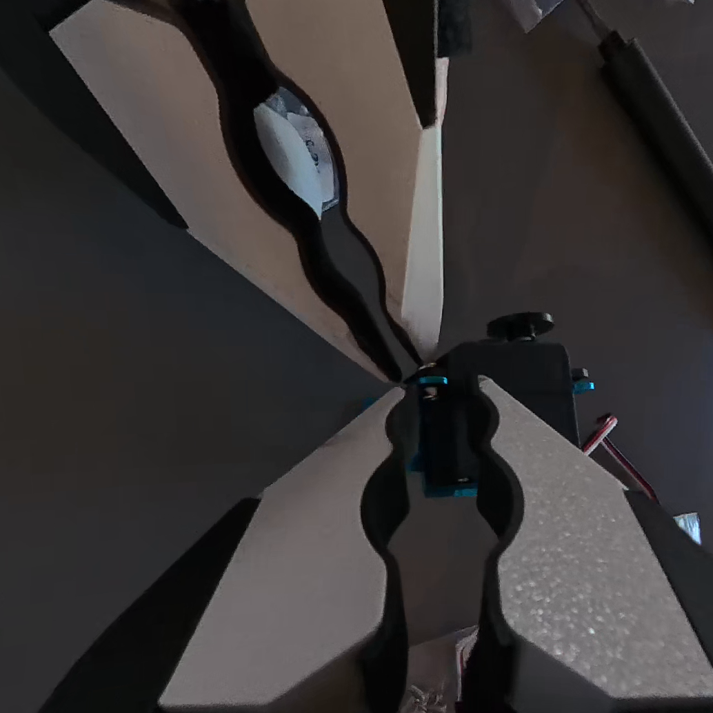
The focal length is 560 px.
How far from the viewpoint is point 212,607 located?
0.076 m

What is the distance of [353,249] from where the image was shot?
20.6cm

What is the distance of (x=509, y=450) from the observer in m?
0.101

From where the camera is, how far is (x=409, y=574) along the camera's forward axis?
202mm

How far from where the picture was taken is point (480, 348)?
0.514ft

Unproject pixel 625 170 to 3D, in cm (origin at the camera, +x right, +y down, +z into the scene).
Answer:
(11.9, -7.9, 23.7)

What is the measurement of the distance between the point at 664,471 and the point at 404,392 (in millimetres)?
178

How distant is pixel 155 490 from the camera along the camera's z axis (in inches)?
7.27

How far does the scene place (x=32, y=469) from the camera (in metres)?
0.178

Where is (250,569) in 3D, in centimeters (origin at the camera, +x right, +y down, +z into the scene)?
(-1.5, 3.2, 8.1)

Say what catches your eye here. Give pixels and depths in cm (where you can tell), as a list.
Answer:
- servo [511, 375]
- black screwdriver [698, 174]: 23.1 cm

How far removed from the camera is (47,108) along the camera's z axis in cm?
13.7
